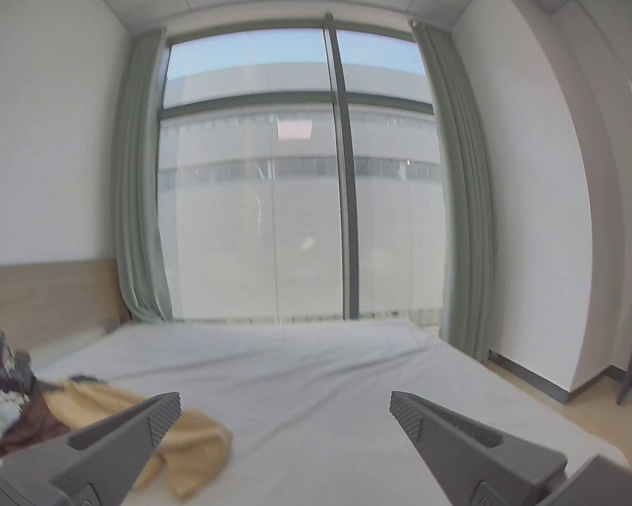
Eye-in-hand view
Operator: How far from the camera would you say the spot at pixel 186,100 is?
(1) 1.50 meters (2) 0.81 meters (3) 2.77 meters (4) 0.44 meters
Robot: 1
Operator: What's nearer the camera in this picture, the spot at pixel 196,344 or the spot at pixel 288,231?
(1) the spot at pixel 288,231 (2) the spot at pixel 196,344
Robot: 2
Operator: What's the distance from my viewpoint to the spot at pixel 329,93?
(1) 2.38 meters (2) 1.61 meters
Robot: 2
Operator: please estimate depth for the spot at pixel 349,133
(1) 1.53 meters (2) 0.93 meters
Robot: 1
Operator: Could you estimate how far the spot at pixel 221,392 is from the camera?
(1) 1.07 meters (2) 0.61 meters
Robot: 2
